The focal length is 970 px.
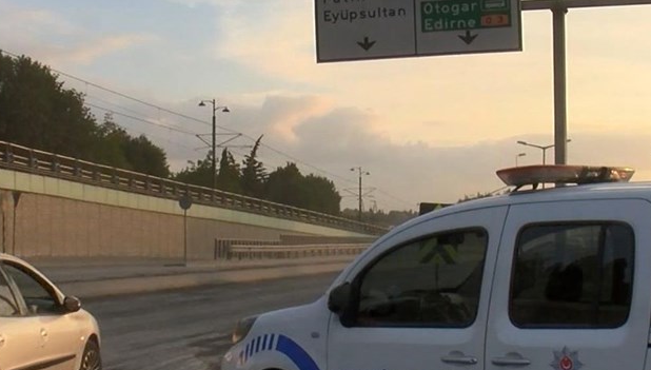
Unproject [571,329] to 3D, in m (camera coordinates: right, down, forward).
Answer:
(1.37, 0.80, 5.31)

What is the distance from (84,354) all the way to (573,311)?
530 cm

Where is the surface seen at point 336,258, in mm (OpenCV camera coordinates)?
(737, 4837, 63855)

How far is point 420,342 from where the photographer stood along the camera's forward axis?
5909mm

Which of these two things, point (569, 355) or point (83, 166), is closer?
point (569, 355)

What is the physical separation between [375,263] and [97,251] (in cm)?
5178

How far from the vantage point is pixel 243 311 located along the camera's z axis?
22133 mm

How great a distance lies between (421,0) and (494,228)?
11107 millimetres

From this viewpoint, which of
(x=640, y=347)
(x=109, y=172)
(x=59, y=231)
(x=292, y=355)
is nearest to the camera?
(x=640, y=347)

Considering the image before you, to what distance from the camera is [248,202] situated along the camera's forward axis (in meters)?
75.4

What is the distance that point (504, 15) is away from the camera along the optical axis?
1578 centimetres

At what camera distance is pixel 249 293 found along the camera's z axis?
29581 millimetres

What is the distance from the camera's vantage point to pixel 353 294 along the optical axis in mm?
6318

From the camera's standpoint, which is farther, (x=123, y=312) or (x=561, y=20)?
(x=123, y=312)

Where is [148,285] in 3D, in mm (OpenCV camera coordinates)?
(-5638, 3203, 31448)

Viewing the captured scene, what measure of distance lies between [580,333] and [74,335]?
16.7 feet

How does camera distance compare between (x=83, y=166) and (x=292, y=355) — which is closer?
(x=292, y=355)

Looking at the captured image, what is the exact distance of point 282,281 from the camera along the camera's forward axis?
38.3m

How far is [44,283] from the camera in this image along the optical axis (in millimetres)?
8732

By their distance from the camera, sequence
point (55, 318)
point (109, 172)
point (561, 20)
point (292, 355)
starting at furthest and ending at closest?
point (109, 172), point (561, 20), point (55, 318), point (292, 355)

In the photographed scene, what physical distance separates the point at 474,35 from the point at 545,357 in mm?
11290

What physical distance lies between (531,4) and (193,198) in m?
51.2

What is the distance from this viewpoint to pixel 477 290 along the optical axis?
574 cm
